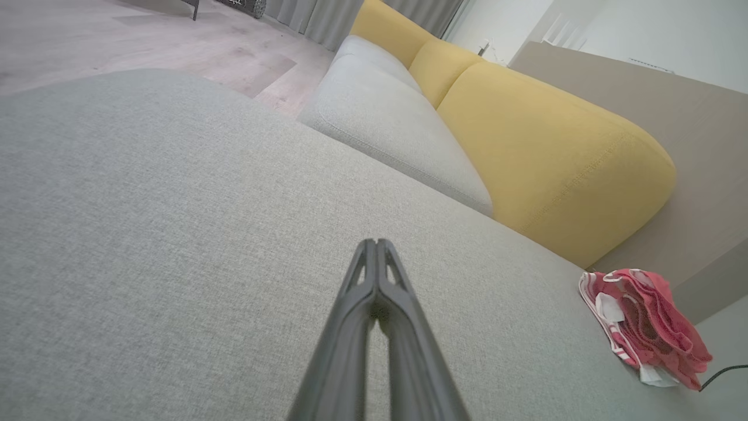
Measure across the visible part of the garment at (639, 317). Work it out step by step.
Actual span: about 18.3 cm
Edges: (612, 271), (680, 384)
Apparent span = sqrt((680 - 612)^2 + (384 - 271)^2) = 132 px
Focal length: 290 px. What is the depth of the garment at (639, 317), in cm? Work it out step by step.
Depth = focal length * actual span / apparent span = 290 * 18.3 / 132 = 40.2 cm
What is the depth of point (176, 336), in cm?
15.9
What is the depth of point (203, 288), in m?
0.182
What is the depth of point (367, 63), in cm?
134.5
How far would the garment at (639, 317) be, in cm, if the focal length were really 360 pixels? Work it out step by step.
Depth = focal length * actual span / apparent span = 360 * 18.3 / 132 = 49.9 cm
